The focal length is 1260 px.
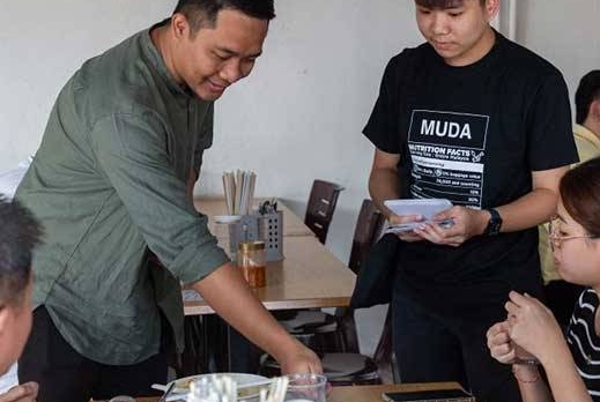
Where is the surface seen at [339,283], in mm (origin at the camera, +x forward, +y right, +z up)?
(3750, 117, -244)

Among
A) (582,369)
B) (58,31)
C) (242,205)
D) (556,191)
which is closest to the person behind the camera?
(582,369)

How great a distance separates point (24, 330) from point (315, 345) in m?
3.09

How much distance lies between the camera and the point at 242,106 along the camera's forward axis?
557cm

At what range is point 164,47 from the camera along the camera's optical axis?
103 inches

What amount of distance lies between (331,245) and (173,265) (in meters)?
3.33

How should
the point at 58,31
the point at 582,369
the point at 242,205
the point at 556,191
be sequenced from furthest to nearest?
1. the point at 58,31
2. the point at 242,205
3. the point at 556,191
4. the point at 582,369

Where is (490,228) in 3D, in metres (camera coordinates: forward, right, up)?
(2.86, 0.43, -0.06)

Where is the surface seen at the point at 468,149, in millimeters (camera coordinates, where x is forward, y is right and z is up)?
(2985, 401, 122)

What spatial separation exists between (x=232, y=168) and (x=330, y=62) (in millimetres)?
635

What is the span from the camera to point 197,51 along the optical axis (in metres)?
2.53

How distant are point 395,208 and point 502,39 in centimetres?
50

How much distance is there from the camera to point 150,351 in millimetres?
2732

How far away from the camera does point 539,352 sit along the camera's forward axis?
7.16 ft

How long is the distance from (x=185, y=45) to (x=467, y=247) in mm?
851

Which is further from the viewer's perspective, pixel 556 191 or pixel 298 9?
pixel 298 9

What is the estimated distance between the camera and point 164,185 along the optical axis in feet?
7.80

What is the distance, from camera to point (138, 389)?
2.77 metres

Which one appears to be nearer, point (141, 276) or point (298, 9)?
point (141, 276)

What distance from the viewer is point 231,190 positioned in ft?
13.9

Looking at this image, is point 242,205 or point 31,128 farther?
point 31,128

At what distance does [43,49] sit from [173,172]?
3.05 metres

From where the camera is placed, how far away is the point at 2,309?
1.49 metres
